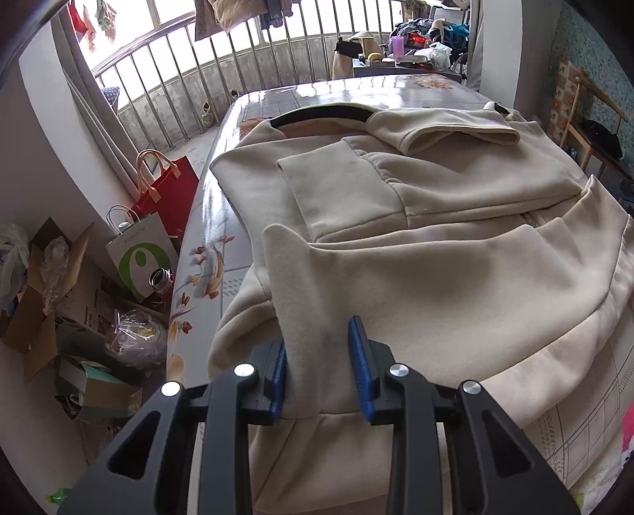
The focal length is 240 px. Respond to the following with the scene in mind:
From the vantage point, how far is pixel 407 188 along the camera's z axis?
0.156 m

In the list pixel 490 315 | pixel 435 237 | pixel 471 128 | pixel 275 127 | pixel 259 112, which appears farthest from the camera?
pixel 259 112

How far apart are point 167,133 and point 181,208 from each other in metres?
1.243

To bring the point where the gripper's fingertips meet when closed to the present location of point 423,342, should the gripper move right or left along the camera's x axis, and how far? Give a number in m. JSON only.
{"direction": "right", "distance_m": 0.055}

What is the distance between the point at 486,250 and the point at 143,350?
75.6cm

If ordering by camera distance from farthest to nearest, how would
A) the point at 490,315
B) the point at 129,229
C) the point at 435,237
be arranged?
the point at 129,229, the point at 435,237, the point at 490,315

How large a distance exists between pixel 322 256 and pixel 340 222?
0.033m

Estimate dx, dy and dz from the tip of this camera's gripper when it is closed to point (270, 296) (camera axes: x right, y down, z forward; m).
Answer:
(-0.024, -0.019, -0.004)

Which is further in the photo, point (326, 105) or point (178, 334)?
point (326, 105)

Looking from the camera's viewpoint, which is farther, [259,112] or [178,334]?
[259,112]

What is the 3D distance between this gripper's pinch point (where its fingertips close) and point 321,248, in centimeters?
4.8

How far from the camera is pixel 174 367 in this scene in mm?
135

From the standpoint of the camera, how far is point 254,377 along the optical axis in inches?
3.02

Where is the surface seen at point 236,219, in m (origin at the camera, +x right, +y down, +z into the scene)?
(-0.069, -0.041, 0.199)

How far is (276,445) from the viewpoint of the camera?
0.090 metres

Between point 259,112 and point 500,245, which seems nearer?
point 500,245

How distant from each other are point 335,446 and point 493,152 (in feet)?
0.990

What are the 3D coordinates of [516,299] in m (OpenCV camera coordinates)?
(0.123, 0.020, 0.113)

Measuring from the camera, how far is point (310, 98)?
1.251ft

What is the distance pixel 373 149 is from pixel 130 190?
103.9 cm

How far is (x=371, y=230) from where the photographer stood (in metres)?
0.149

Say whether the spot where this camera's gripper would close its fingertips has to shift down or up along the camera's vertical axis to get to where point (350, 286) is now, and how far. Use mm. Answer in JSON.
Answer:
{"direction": "up", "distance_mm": 24}

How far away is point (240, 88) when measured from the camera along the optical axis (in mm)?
1517

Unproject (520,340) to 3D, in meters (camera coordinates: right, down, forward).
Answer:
(0.112, 0.041, 0.096)

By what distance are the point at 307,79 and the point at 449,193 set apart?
219.0cm

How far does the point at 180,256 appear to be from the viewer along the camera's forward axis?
0.637 feet

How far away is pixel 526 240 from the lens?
127 mm
